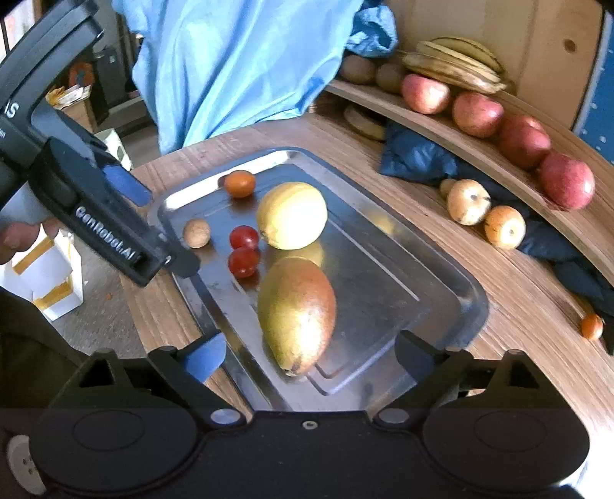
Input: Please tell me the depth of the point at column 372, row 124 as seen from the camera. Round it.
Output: Roughly 37 cm from the viewpoint.
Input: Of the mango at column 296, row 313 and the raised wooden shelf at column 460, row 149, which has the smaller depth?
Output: The mango is nearer.
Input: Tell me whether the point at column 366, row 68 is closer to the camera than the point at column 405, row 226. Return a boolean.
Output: False
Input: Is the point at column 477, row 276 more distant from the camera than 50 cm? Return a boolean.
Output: False
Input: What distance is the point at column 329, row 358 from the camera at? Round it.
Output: About 19 cm.
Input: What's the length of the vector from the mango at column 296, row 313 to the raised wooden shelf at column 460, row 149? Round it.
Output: It's about 26 cm.
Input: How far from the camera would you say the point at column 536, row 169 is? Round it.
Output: Roughly 24 cm.
